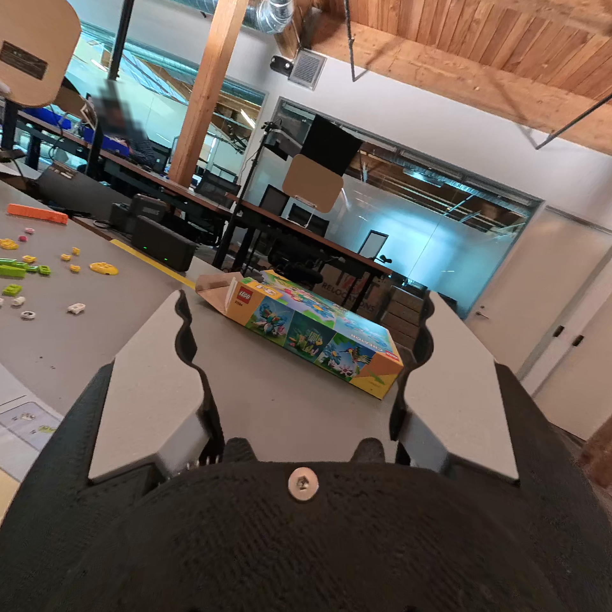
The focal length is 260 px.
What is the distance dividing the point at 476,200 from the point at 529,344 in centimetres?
203.8

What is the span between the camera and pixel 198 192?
263.3cm

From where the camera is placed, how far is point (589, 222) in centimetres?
301.9

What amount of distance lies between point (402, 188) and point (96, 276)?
12.932ft

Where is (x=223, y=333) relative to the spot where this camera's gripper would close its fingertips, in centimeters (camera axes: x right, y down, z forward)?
(-10.8, 5.0, 18.5)

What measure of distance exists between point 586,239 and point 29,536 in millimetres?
4682

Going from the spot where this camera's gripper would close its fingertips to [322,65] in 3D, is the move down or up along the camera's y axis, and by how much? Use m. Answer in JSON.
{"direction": "up", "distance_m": 3.224}

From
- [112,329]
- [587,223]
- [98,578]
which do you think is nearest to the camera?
[98,578]

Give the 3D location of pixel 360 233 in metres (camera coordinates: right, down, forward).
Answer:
(0.797, -1.047, 3.722)

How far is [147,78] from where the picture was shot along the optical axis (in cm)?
407.6

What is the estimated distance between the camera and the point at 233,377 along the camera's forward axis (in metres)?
0.263

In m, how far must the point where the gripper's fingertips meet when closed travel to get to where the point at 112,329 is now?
0.214

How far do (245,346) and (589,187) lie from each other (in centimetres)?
451.9

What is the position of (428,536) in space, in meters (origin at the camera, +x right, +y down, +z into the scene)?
(0.021, 0.039, 0.043)

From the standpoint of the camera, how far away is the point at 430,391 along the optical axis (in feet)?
0.239

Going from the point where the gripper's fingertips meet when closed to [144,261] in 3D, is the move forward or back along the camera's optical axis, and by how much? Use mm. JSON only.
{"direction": "forward", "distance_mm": 294}

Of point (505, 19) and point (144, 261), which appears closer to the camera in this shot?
point (144, 261)

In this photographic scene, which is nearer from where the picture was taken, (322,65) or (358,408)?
(358,408)

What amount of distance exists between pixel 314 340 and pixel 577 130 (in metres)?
4.399

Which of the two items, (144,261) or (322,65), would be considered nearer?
(144,261)

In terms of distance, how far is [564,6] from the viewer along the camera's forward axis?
185.9 cm

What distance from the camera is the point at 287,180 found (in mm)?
1569

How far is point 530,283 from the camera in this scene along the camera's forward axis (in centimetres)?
332.2

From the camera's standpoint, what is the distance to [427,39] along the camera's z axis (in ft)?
9.863

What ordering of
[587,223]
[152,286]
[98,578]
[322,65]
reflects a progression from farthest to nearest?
[322,65]
[587,223]
[152,286]
[98,578]

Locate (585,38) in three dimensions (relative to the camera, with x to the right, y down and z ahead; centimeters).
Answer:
(250.1, -239.8, 229.8)

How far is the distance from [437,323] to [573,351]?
4.681m
